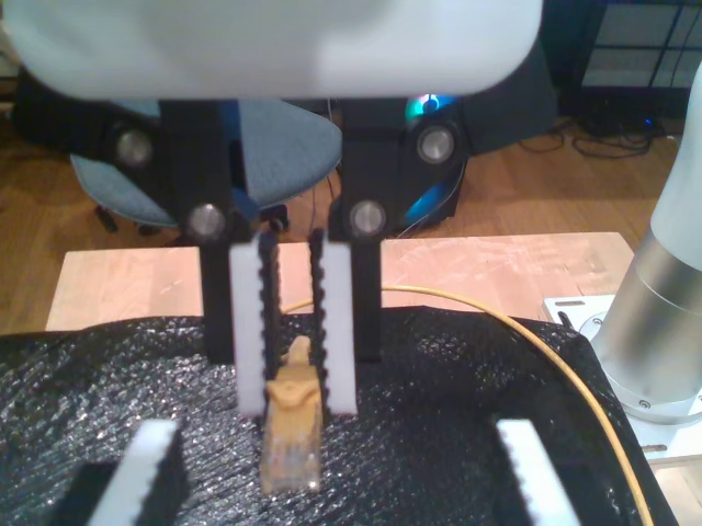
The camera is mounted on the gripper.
Question: What's the range from the camera to pixel (382, 495)? No need to be exact. Don't use digits.
Answer: forty-one centimetres

Question: What's the range from the camera to pixel (626, 105)? No need to be exact. Don't use digits.
Answer: two hundred sixty-five centimetres

Question: What's the range from the camera to pixel (657, 134)? No need to be exact. Don't use digits.
Answer: two hundred fifty-seven centimetres

Question: What's the range from the camera to pixel (325, 126)? No need to be exact. Don't use digits.
Answer: one hundred forty-four centimetres

Question: What's the range from the camera to pixel (616, 71)? No need to be exact. Don't use digits.
Answer: two hundred fifty-six centimetres

